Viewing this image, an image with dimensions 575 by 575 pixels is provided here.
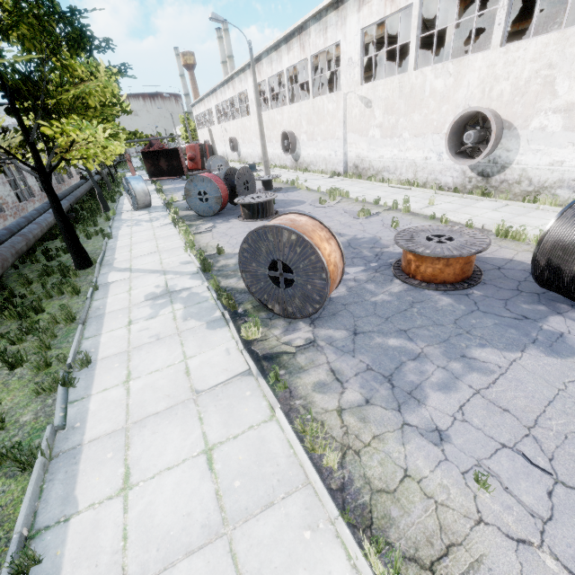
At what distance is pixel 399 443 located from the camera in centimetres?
362

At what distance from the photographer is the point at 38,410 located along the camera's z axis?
4.75m

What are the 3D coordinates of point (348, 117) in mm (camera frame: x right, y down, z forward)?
(4041, -11344, 19156)

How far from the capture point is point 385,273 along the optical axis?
24.8 feet

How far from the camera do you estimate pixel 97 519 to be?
3238mm

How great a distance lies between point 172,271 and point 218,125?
150ft

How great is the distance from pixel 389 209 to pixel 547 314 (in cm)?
824

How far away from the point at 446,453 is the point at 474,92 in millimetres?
14494

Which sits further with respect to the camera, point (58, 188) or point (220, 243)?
point (58, 188)

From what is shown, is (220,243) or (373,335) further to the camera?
(220,243)

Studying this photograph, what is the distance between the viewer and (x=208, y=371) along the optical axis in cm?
506

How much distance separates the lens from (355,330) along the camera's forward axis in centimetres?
567

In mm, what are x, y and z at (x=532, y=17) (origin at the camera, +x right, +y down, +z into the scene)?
(19652, -21672, 23078)

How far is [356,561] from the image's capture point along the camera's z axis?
263 centimetres

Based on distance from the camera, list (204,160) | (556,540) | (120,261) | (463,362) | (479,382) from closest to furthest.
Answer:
(556,540)
(479,382)
(463,362)
(120,261)
(204,160)

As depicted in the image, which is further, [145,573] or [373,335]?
[373,335]

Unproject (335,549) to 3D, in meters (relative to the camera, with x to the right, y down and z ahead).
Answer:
(0.47, 2.54, 2.79)

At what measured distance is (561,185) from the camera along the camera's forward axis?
10.4m

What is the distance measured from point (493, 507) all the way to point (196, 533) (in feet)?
10.1

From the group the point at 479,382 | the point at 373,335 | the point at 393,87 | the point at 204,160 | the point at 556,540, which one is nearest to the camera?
the point at 556,540

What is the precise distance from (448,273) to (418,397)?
3529mm

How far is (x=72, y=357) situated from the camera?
18.6 feet

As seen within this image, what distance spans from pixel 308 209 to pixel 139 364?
430 inches
